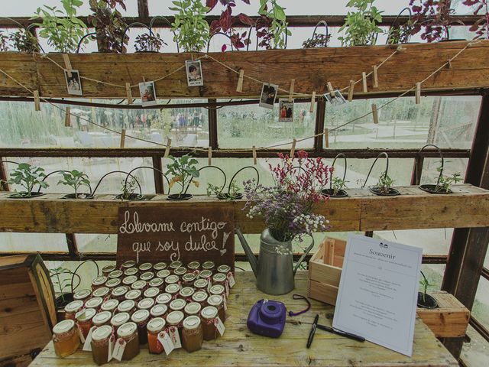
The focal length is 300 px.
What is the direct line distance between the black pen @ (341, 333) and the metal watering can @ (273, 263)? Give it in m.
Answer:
Somewhere around 0.263 m.
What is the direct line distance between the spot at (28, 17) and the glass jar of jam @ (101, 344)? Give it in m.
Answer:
Somewhere around 1.259 m.
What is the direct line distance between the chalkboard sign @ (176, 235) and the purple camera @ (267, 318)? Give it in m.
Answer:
Somewhere around 0.419 m.
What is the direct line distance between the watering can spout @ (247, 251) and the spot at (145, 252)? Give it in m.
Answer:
Somewhere around 0.352 m.
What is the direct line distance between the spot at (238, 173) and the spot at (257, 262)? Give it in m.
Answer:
Somewhere around 0.482 m.
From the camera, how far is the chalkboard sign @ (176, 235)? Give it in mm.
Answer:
The camera is 1045 mm from the chalkboard sign @ (176, 235).
